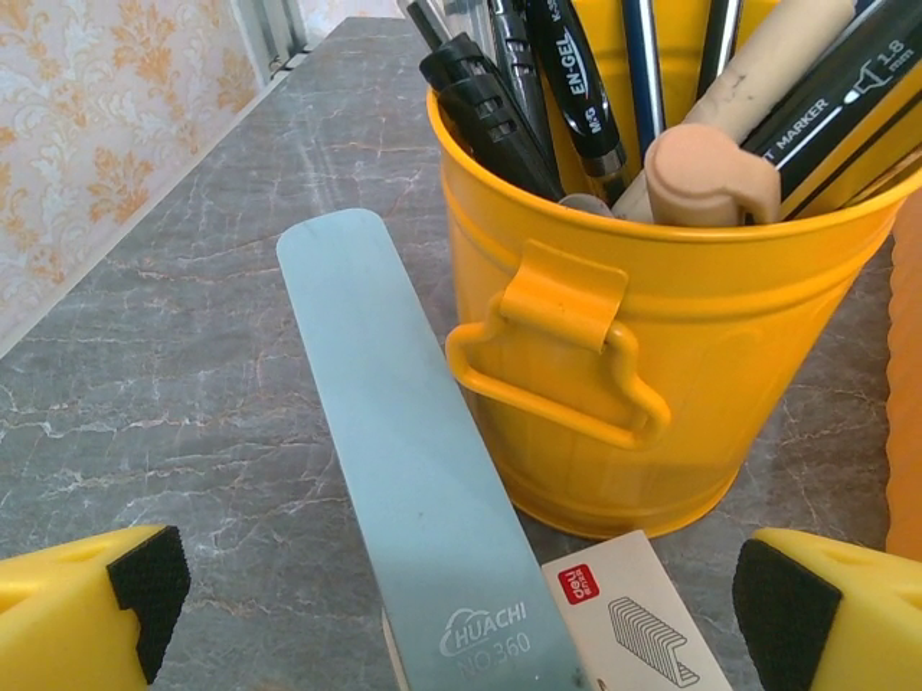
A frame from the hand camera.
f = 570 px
Is the gripper currently to the right of the staple box located at <627, 612>, so that it must move left? no
How far to the left or right of where the gripper is pointing is the blue metal strip located at <404, 475>? left by 1.2 centimetres
Relative to my fingertips, how far to the side is the yellow cup located at <649, 359>? right by 3.3 centimetres
camera to the blue metal strip located at <404, 475> distance pls 12.3 centimetres
